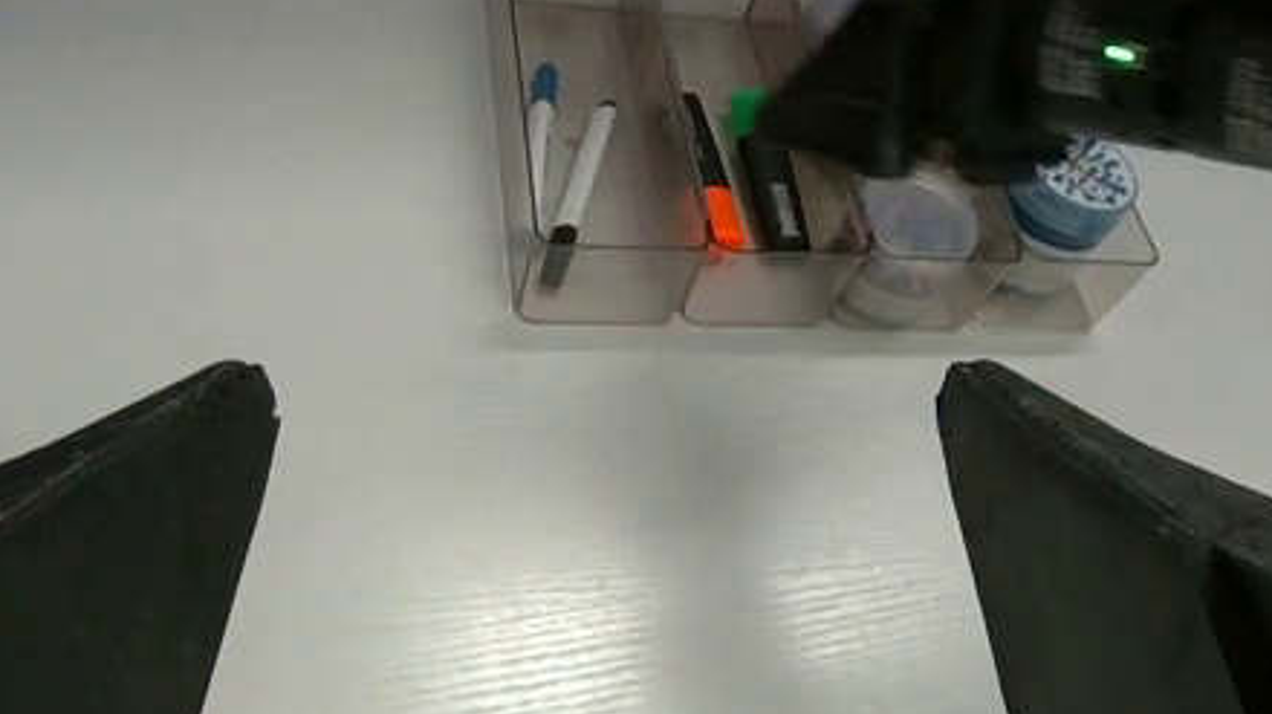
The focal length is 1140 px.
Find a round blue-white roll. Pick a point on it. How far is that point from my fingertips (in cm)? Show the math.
Where the fingertips would meet: at (602, 382), depth ~ 14.9 cm
Round blue-white roll: at (1085, 192), depth ~ 55.2 cm
Ahead = object depth - fingertip depth = 55.2 - 14.9 = 40.3 cm
Right of the fingertips ~ 22.0 cm
Down from the fingertips ~ -4.9 cm
Distance = sqrt(ahead**2 + right**2 + down**2) = sqrt(40.3**2 + 22.0**2 + (-4.9)**2) = 46.2 cm
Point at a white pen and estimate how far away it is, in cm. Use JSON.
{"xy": [602, 114], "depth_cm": 58.9}
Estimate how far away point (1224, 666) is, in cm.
7.7
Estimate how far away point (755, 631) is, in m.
0.452
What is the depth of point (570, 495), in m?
0.468
